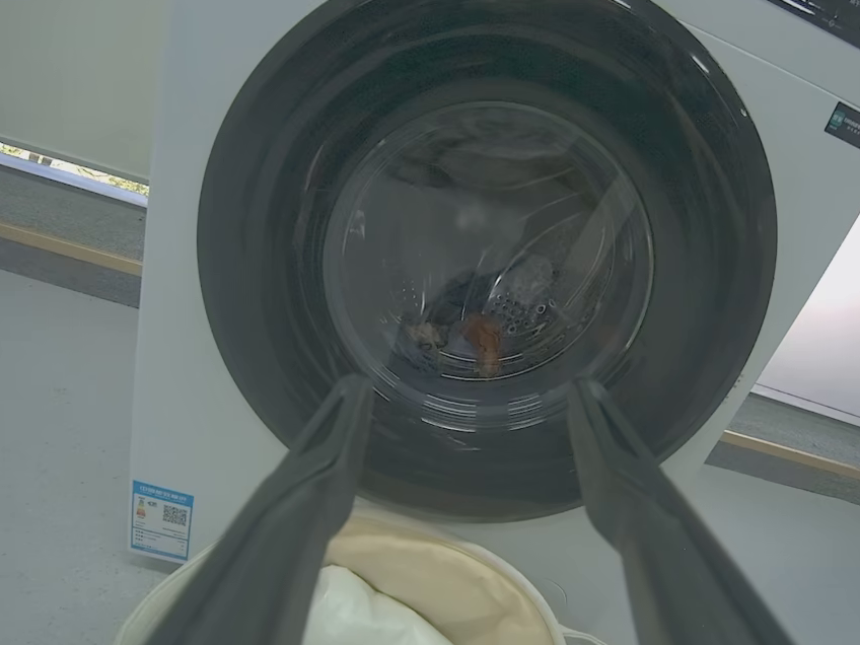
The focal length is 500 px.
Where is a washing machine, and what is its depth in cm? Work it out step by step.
Position in the image: (513, 187)
Endpoints: (144, 268), (792, 319)
Span in pixels = √((792 − 144)² + (319 − 268)²) = 650 px
Real span ≈ 59.9 cm
Distance = focal length × real span / span in pixels = 500 × 59.9 / 650 = 46.1 cm
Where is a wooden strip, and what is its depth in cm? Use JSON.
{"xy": [103, 258], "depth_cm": 109.2}
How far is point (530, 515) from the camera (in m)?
0.52
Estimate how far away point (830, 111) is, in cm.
38.2
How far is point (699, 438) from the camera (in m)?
0.53
